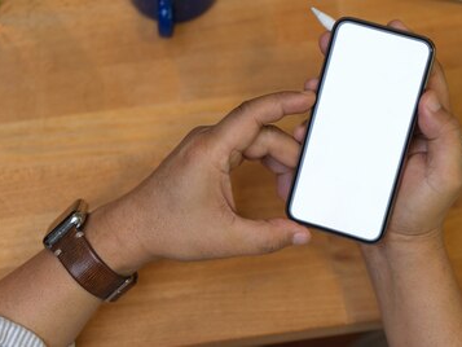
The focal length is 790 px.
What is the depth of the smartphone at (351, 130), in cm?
59.7
